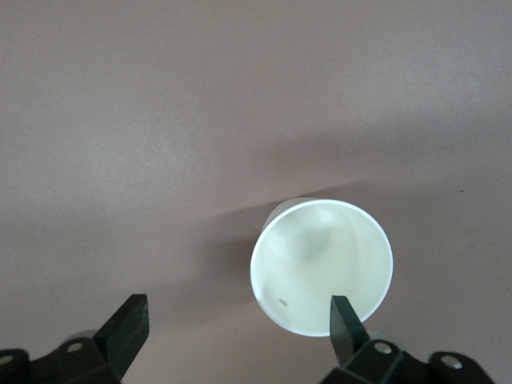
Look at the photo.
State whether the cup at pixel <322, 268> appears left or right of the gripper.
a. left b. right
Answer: b
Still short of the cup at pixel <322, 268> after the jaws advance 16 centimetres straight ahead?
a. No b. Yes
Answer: a
